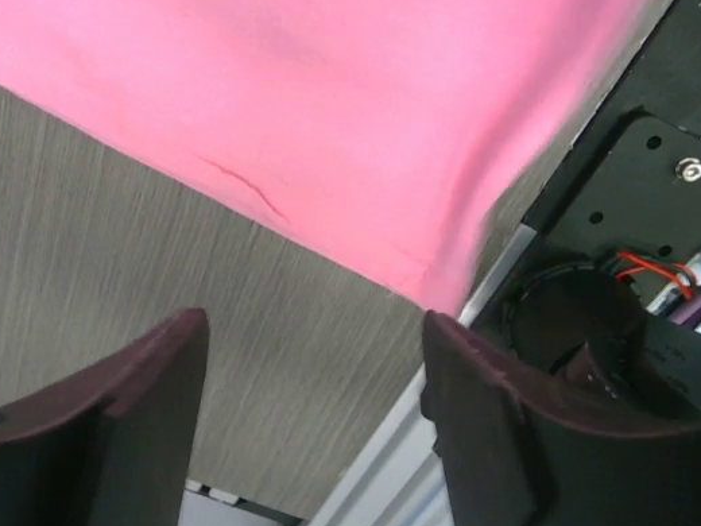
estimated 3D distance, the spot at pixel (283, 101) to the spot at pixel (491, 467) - 19 cm.
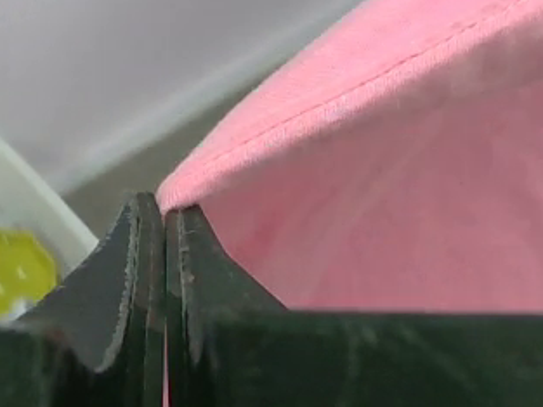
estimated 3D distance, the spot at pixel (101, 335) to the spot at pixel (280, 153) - 7 cm.
